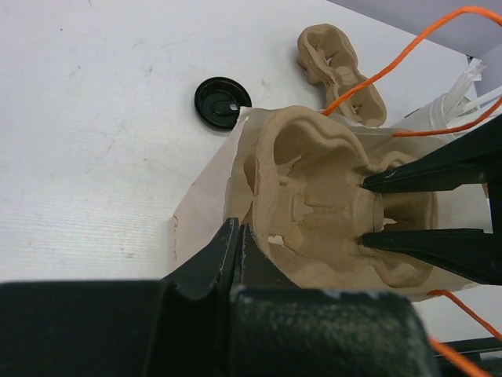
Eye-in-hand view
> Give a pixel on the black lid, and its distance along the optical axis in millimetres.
(221,103), 490 mm
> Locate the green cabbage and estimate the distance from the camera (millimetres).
not in this picture
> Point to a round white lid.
can't see any round white lid
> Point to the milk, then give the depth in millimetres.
no milk in view
